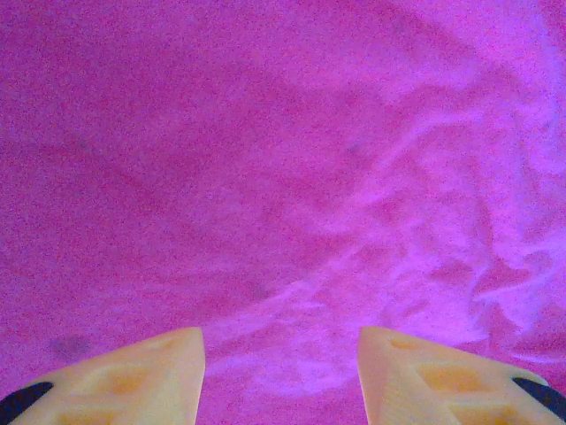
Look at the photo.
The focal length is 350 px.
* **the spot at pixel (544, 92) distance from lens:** 0.163 m
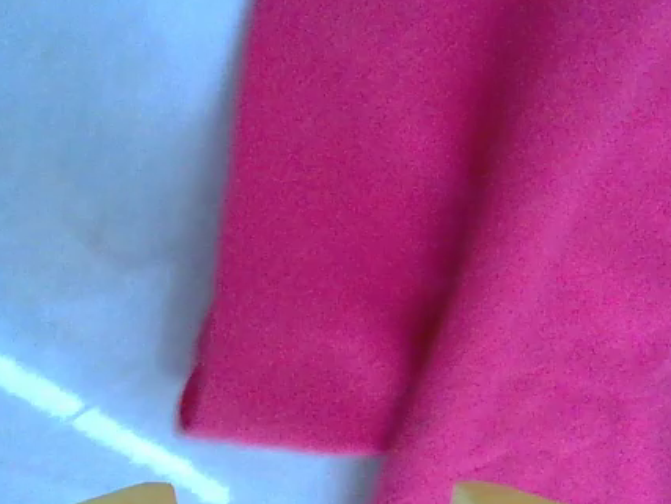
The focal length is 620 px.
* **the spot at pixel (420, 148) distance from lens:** 0.136 m
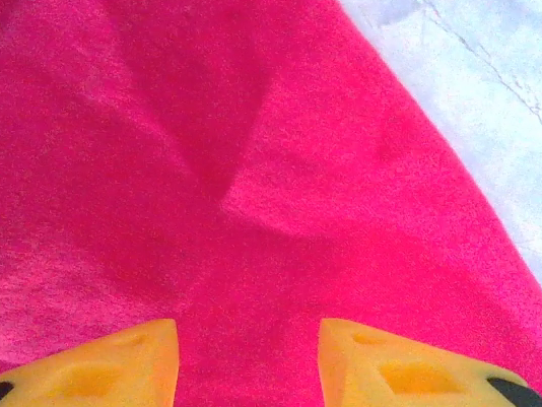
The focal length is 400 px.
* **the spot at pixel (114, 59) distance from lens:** 0.080 m
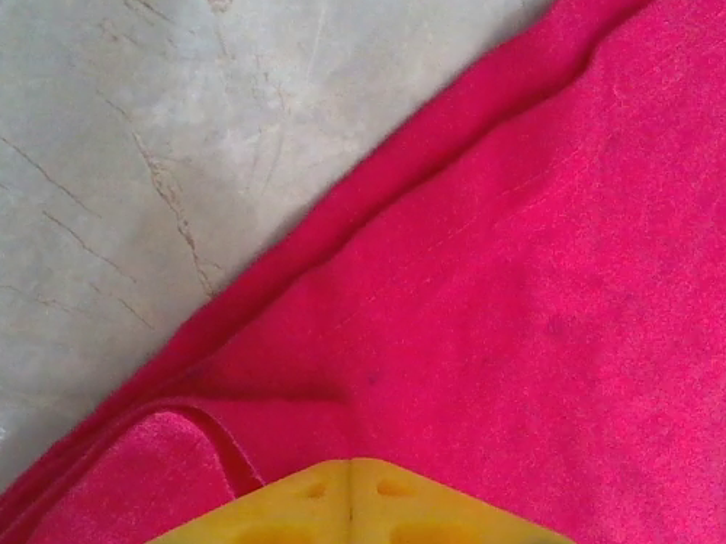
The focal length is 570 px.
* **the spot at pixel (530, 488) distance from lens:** 0.175 m
